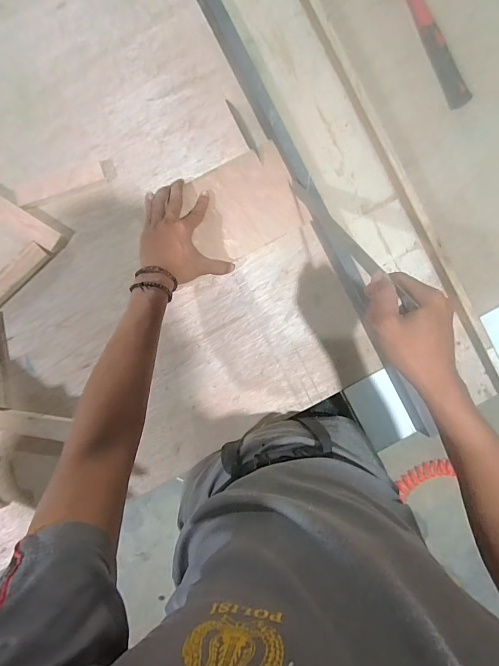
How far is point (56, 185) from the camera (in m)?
0.548
